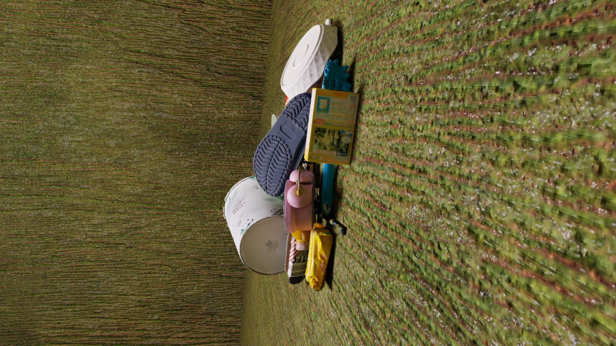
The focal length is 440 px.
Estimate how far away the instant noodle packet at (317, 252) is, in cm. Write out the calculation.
Edge pixels: (323, 226), (311, 287)
Real span across the line of sight ≈ 13.5 cm
Span in the image = √((323 - 311)² + (287 - 226)²) = 62 px
Distance from the camera = focal length × real span / span in the image = 440 × 13.5 / 62 = 95.8 cm
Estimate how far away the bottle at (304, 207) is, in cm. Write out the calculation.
Edge pixels: (300, 170), (300, 250)
Real span across the line of sight ≈ 19.2 cm
Span in the image = 250 - 170 = 80 px
Distance from the camera = focal length × real span / span in the image = 440 × 19.2 / 80 = 105.6 cm
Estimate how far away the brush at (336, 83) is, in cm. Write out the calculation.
Edge pixels: (333, 60), (330, 215)
Real span across the line of sight ≈ 32.2 cm
Span in the image = √((333 - 330)² + (215 - 60)²) = 155 px
Distance from the camera = focal length × real span / span in the image = 440 × 32.2 / 155 = 91.4 cm
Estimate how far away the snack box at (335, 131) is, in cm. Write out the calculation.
Edge pixels: (336, 90), (327, 163)
Real span across the line of sight ≈ 14.1 cm
Span in the image = √((336 - 327)² + (163 - 90)²) = 74 px
Distance from the camera = focal length × real span / span in the image = 440 × 14.1 / 74 = 83.8 cm
